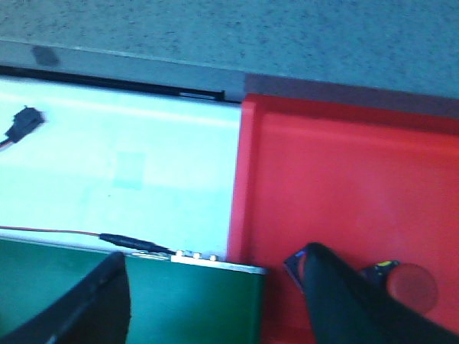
how far sideways is the red tray seen at x=356, y=179 from the tool tip
[1] 148 millimetres to the right
[2] 148 millimetres to the left
[1] 148 millimetres to the right
By how much should the gripper move forward to bring its tips level with the red tray seen at x=356, y=179?
[1] 453 millimetres
[2] 263 millimetres
[2] 263 millimetres
